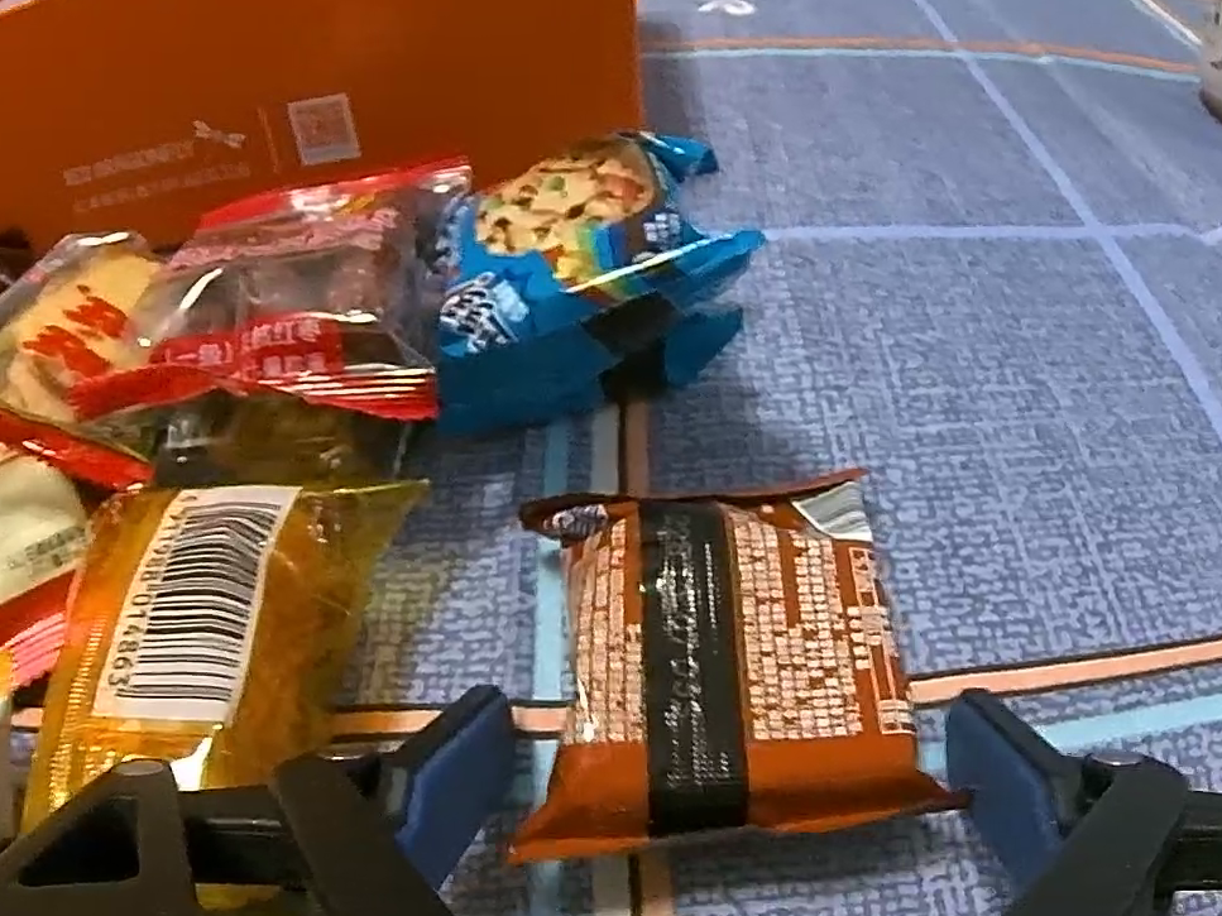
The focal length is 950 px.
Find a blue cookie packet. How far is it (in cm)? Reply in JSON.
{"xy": [580, 296], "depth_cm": 18.0}
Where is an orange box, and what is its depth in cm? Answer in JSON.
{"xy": [335, 17], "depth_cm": 22.3}
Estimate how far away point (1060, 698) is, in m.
0.17
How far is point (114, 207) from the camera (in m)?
0.25
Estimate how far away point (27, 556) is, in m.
0.17
